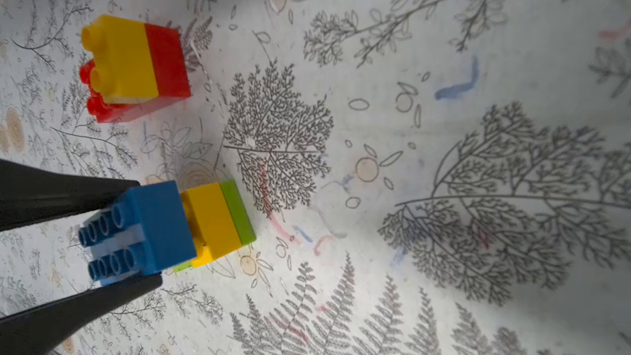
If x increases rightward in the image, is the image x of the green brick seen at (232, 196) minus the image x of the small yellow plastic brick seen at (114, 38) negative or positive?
Positive
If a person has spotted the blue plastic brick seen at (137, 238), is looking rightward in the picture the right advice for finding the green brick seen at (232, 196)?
Yes
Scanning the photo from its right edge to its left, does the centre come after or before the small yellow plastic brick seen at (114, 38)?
Before
